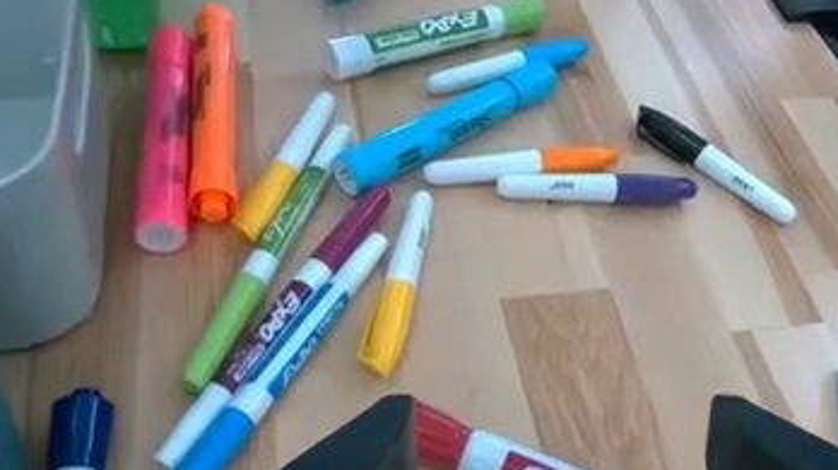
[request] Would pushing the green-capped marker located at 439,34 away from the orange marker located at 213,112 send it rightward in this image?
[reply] Yes
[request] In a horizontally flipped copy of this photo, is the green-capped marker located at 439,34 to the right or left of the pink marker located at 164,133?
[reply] Left
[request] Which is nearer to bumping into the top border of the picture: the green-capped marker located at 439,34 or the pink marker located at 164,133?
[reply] The green-capped marker
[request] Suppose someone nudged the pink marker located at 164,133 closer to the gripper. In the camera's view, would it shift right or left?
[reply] Right
